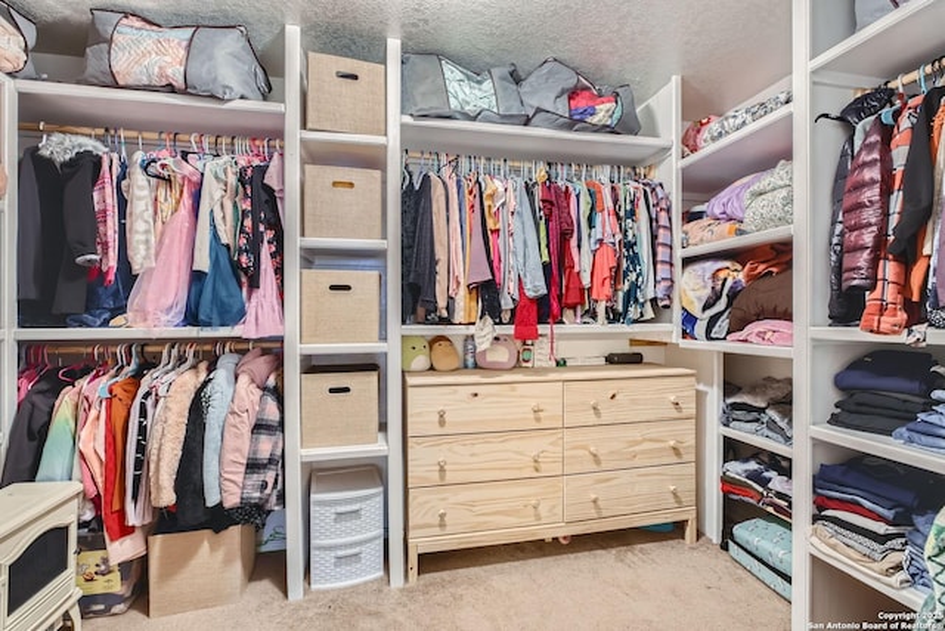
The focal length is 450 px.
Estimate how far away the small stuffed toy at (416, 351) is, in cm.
214.1
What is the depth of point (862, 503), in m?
1.324
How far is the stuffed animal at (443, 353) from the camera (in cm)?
213.9
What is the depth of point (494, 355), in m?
2.197
